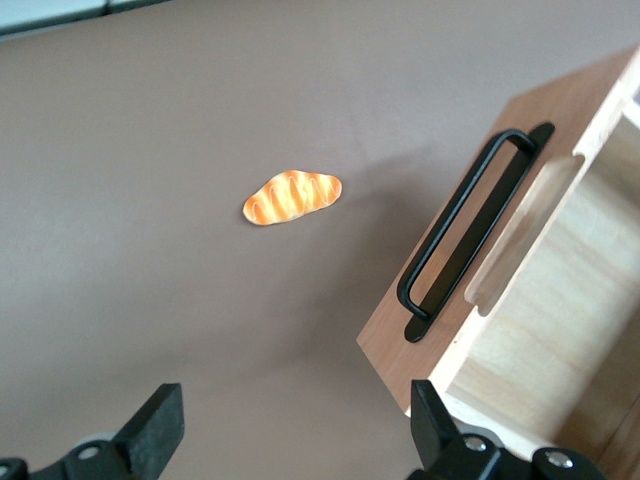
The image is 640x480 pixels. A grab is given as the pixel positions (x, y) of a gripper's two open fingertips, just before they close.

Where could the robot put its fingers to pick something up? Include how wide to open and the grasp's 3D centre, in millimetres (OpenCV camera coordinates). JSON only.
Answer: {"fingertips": [[280, 165], [302, 223]], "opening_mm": 83, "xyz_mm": [-43, -69, 526]}

